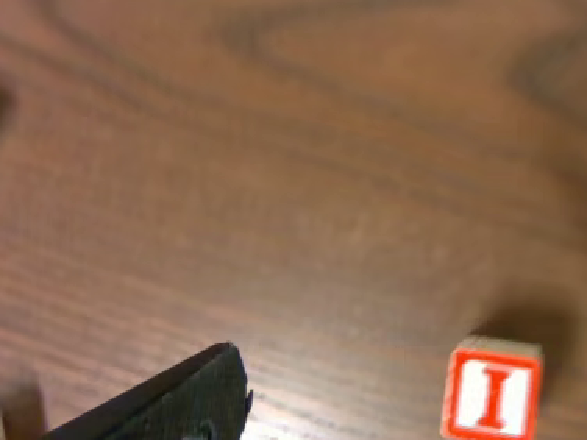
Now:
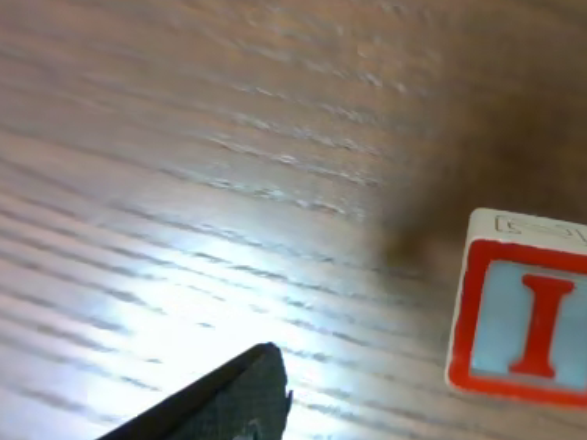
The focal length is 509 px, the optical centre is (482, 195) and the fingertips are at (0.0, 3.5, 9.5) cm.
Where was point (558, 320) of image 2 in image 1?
[503, 394]
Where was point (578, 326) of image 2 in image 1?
[514, 397]
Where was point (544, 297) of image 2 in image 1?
[494, 380]
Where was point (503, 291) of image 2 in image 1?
[472, 378]
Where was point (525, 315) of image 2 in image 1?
[485, 391]
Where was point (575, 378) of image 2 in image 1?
[514, 429]
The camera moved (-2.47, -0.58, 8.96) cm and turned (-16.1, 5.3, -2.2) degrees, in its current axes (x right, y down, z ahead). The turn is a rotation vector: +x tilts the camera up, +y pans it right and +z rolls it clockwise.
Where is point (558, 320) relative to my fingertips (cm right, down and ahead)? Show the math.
In image 1: (503, 394)
Lens distortion: small
Corrected for the turn = (503, 394) rotated by (16.1, -5.3, 2.2) degrees = (451, 242)
Shift in x = 451 - 558 = -107 px
Pixels from centre = 451 - 482 = -31 px
Depth = (focal length * move right - pixels from centre * move ahead) / shift = (509 * (-2.47) - (-31) * 8.96) / (-107) = (-1257.23 - (-277.76)) / (-107) = -979.47 / (-107) = 9.2 cm
Right of the camera = (x - centre x) * depth / focal length = (558 - 482) * 9.2 / 509 = 1.4 cm
Down from the camera = (y - centre y) * depth / focal length = (320 - 195) * 9.2 / 509 = 2.3 cm
From the fingertips = (right, down, depth) - fingertips = (1.4, 2.3, 9.2) - (0.0, 3.5, 9.5) = (1.4, -1.2, -0.3) cm
Is that point where the fingertips would close? maybe
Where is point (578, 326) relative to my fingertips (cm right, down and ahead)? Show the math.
In image 1: (514, 397)
Lens distortion: small
Corrected for the turn = (514, 397) rotated by (16.1, -5.3, 2.2) degrees = (461, 244)
Shift in x = 461 - 578 = -117 px
Pixels from centre = 461 - 482 = -21 px
Depth = (focal length * move right - pixels from centre * move ahead) / shift = (509 * (-2.47) - (-21) * 8.96) / (-117) = (-1257.23 - (-188.16)) / (-117) = -1069.07 / (-117) = 9.1 cm
Right of the camera = (x - centre x) * depth / focal length = (578 - 482) * 9.1 / 509 = 1.7 cm
Down from the camera = (y - centre y) * depth / focal length = (326 - 195) * 9.1 / 509 = 2.3 cm
From the fingertips = (right, down, depth) - fingertips = (1.7, 2.3, 9.1) - (0.0, 3.5, 9.5) = (1.7, -1.2, -0.4) cm
Is that point where the fingertips would close? maybe
